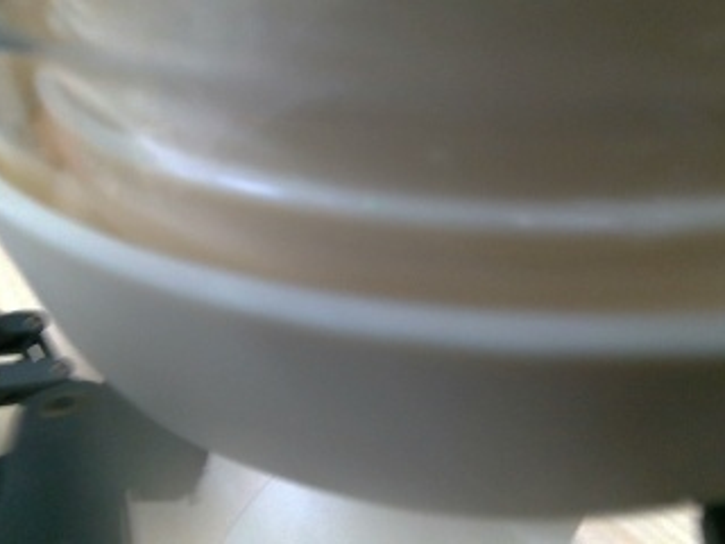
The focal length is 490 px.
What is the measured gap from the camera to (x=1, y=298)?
0.282 m

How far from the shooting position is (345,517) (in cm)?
18.3

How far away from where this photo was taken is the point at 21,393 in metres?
0.181

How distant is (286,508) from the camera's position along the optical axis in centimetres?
18.5
